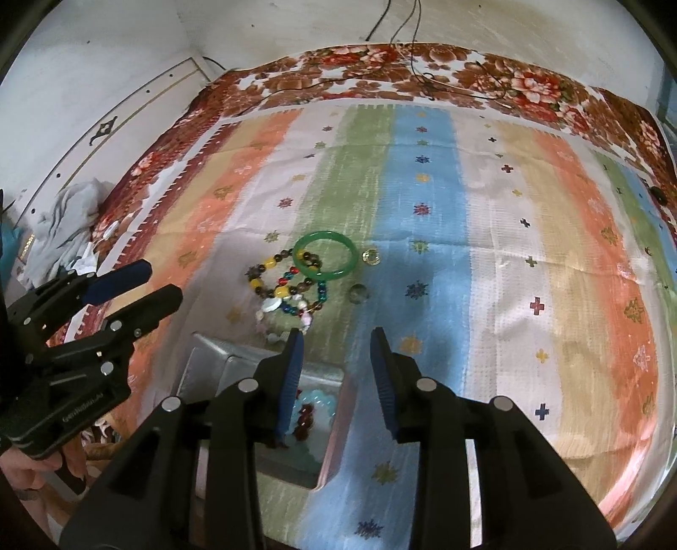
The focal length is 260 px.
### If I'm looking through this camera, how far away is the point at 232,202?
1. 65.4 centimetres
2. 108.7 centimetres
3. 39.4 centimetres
3. 39.4 centimetres

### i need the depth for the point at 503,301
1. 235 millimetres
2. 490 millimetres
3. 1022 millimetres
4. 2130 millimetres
1. 235 millimetres

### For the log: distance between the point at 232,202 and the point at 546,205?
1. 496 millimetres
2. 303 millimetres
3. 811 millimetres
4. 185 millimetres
1. 496 millimetres

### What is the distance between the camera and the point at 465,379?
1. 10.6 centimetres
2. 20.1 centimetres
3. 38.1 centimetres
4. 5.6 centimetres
2. 20.1 centimetres

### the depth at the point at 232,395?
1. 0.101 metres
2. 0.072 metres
2. 0.072 metres

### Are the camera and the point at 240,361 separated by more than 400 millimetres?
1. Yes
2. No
2. No

